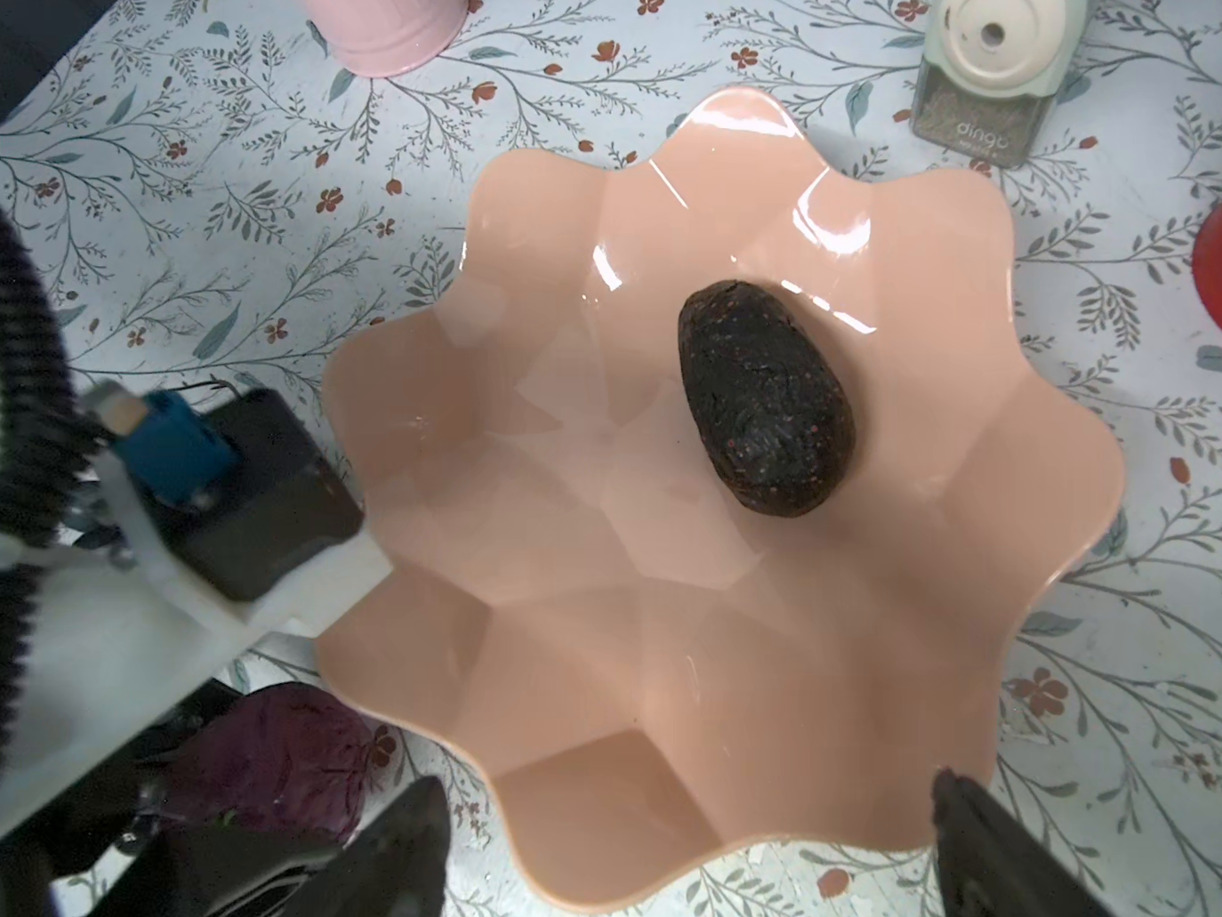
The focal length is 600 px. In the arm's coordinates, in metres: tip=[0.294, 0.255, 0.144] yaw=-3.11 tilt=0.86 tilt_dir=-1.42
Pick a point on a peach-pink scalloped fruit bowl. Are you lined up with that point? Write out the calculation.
Peach-pink scalloped fruit bowl: pixel (700, 678)
Going straight down, the gripper lands at: (734, 774)
Offset right in the image: about -0.012 m
Offset up in the image: about 0.027 m
Image right, in the arm's axes = (cos(yaw), sin(yaw)) = (cos(-3.11), sin(-3.11)) = (-1.000, -0.032)
Image up, in the arm's axes = (-sin(yaw), cos(yaw)) = (0.032, -1.000)
Move = offset right * image right + offset up * image up = -0.012 * (-1.000, -0.032) + 0.027 * (0.032, -1.000) = (0.013, -0.027) m
Goal = tip + move = (0.294, 0.255) + (0.013, -0.027) = (0.307, 0.228) m
Length of the move = sqrt(0.013^2 + (-0.027)^2) = 0.030 m
Lined up (within 0.02 m)? 0.030 >= 0.02, so no
